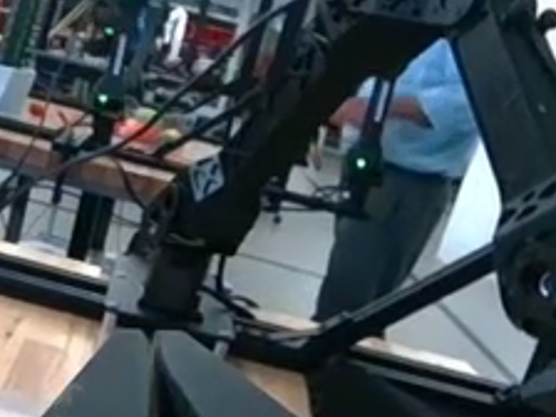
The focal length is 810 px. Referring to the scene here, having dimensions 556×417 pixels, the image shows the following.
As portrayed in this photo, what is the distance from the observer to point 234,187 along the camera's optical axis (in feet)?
2.36

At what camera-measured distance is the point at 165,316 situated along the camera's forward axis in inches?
29.20

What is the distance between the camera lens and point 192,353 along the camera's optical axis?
97 millimetres

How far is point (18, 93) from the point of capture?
181.2 centimetres

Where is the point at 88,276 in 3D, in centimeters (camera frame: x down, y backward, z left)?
(6.9, -80.1, 19.3)

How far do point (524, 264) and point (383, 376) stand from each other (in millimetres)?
335

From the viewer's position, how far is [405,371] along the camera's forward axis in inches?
32.25

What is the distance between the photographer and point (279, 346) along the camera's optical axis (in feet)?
2.50

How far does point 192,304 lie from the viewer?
76.8 centimetres

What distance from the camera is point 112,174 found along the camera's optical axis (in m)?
1.64

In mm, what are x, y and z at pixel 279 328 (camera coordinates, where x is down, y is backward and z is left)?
(117, -799, 2)

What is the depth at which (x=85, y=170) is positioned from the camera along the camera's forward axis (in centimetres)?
164.2

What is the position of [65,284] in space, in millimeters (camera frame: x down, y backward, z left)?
(75, -777, 210)
